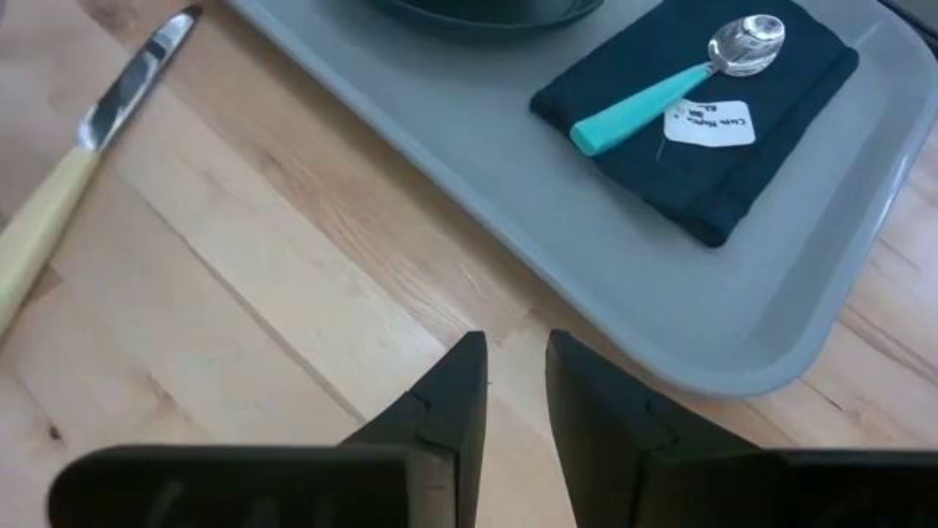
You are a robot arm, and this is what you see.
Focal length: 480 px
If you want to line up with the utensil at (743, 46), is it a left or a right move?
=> right
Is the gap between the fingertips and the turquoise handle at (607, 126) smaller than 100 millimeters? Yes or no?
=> no
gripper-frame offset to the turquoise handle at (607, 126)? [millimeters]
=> right 60 millimeters, up 36 millimeters, forward 163 millimeters
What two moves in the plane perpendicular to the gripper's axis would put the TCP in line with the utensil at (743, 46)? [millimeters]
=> right 163 millimeters, up 81 millimeters
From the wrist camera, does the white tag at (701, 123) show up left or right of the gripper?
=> right
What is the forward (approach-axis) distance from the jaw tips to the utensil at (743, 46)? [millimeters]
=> 237 millimeters
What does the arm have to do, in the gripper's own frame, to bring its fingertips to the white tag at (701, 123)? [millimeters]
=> right 121 millimeters, up 36 millimeters, forward 189 millimeters
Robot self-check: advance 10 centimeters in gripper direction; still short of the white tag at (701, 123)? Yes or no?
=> yes
